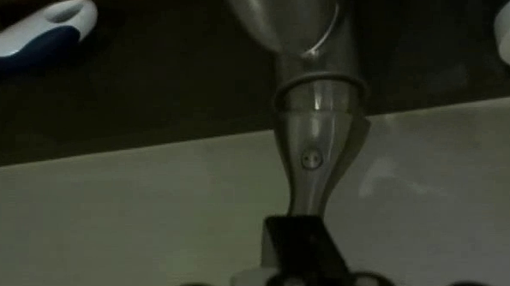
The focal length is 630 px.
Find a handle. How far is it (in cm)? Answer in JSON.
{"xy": [10, 51], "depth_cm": 43.1}
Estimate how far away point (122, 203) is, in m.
0.463
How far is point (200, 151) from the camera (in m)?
0.456
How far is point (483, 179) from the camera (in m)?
0.390
